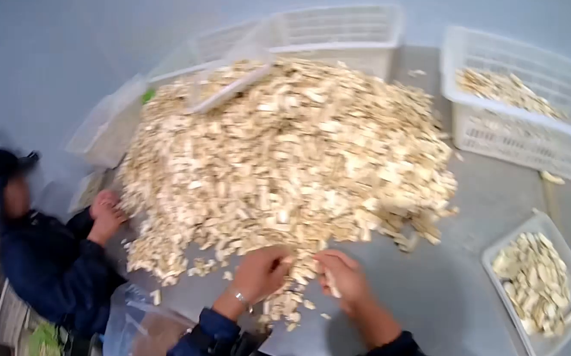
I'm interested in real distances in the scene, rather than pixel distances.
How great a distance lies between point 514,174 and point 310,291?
548mm

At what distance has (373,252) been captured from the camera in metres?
0.468

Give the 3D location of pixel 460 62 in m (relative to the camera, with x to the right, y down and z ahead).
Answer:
(0.527, -0.380, 0.630)

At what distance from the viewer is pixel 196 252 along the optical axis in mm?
603

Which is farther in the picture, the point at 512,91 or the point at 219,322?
the point at 512,91

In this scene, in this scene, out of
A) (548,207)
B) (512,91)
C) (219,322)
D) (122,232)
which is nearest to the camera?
(219,322)

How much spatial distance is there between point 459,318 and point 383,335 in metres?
0.154

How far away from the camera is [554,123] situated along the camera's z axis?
1.276ft

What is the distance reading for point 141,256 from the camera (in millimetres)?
658

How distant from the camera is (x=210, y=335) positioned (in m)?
0.337

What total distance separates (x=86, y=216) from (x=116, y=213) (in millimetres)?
281

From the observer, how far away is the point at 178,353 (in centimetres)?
32.5

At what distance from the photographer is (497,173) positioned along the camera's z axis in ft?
1.537

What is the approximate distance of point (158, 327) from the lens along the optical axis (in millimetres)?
680

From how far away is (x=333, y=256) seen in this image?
0.425 m

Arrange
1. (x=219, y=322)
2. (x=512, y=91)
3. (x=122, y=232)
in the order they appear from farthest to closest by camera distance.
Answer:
(x=122, y=232) > (x=512, y=91) > (x=219, y=322)

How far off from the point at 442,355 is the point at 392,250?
227mm

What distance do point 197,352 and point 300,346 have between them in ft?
0.610

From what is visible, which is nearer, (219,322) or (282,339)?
(219,322)

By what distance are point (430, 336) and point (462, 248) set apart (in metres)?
0.178

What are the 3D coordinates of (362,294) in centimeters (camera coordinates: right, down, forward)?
(11.0, 17.3, 35.1)

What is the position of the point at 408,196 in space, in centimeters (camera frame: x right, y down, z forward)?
(23.8, 3.4, 47.1)

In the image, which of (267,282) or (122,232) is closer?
(267,282)
